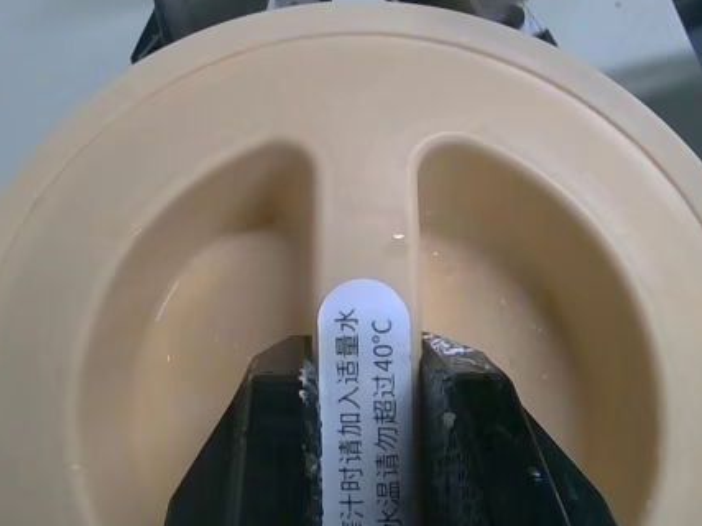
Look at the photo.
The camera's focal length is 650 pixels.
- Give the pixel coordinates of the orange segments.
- This photo doesn't show any orange segments.
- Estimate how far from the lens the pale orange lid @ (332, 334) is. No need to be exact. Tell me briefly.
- 0.09 m from the camera.
